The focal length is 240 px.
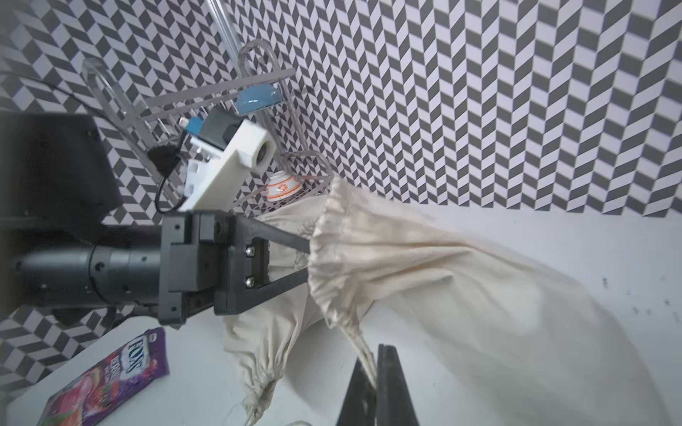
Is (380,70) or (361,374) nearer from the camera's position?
(361,374)

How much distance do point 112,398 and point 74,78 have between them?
1.843 feet

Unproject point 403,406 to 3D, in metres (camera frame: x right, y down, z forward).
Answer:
(0.014, 0.045, 0.062)

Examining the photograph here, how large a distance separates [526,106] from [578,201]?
6.65 inches

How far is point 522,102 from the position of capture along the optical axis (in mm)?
363

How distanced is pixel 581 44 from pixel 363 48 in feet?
1.06

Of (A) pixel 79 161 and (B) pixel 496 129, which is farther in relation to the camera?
(B) pixel 496 129

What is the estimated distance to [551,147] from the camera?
37.1cm

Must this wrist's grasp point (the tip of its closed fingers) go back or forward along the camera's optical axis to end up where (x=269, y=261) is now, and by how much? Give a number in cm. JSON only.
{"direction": "forward", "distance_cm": 10.9}

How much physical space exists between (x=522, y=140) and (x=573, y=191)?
110 mm

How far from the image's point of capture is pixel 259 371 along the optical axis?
0.23 meters

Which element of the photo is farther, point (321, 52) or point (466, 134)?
point (321, 52)

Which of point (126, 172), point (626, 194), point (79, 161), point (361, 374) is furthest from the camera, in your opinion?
point (126, 172)

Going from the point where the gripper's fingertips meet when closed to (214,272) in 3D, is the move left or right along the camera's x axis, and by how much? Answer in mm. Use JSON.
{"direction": "left", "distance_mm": 89}

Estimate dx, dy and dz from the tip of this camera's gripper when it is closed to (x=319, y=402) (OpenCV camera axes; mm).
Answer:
(-34, 145, 176)

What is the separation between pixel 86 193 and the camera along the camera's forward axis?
15.8 cm

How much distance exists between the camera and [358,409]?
61mm

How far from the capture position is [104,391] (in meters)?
0.37

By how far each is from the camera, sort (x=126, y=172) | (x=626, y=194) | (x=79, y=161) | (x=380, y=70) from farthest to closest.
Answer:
(x=126, y=172), (x=380, y=70), (x=626, y=194), (x=79, y=161)

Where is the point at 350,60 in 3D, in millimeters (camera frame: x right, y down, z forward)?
(3, -303, 490)

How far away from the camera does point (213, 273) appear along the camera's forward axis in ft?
0.50

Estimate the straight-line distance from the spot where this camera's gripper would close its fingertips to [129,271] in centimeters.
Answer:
14.9

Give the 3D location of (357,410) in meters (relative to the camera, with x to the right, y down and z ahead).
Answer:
(0.002, 0.046, 0.061)

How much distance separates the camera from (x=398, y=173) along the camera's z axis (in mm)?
556

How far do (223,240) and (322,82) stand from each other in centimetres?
51.2

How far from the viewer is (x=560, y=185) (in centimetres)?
38.9

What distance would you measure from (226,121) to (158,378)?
1.328ft
